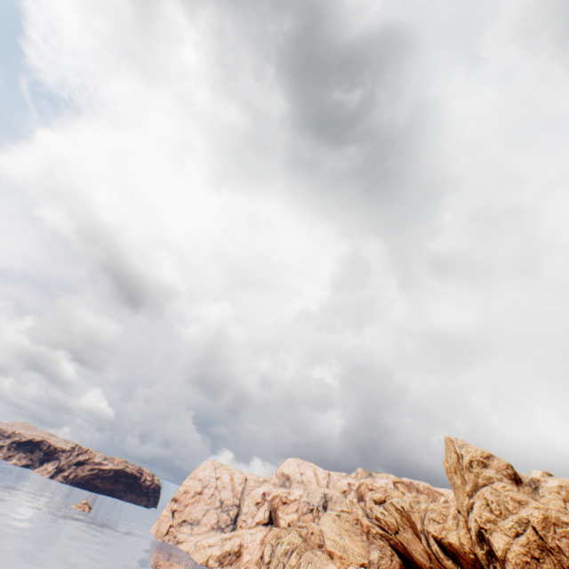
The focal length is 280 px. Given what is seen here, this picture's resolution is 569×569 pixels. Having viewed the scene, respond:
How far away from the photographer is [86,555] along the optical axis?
215 feet

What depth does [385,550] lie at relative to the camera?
3044 inches

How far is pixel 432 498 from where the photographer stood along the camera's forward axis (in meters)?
76.5

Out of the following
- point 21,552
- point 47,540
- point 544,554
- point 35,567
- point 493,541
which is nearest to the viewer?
point 544,554

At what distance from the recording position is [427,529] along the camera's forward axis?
6769 cm

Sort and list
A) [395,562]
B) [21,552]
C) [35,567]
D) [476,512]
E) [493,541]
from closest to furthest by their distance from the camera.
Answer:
1. [493,541]
2. [476,512]
3. [35,567]
4. [21,552]
5. [395,562]

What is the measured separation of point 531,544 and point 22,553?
298 ft

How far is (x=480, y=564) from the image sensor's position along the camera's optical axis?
190 ft

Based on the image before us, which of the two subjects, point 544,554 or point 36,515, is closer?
point 544,554

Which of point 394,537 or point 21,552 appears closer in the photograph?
point 21,552

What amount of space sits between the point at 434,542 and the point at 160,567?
6845cm

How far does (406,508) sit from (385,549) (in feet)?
48.4

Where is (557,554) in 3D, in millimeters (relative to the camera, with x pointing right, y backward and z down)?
(39368, -40969, 38856)

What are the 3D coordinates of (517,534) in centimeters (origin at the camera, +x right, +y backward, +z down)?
(3673, -4478, 3939)

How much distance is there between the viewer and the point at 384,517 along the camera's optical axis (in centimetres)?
7975

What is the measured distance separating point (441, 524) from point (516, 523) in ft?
82.3

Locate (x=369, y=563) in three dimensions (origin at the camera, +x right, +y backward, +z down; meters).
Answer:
(23.46, -78.62, 77.03)

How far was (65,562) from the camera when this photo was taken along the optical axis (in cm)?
5869

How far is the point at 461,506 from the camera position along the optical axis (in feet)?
198

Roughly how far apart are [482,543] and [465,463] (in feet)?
42.1

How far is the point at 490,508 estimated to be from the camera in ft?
160

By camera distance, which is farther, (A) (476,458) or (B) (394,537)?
(B) (394,537)

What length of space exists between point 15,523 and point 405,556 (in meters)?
99.3
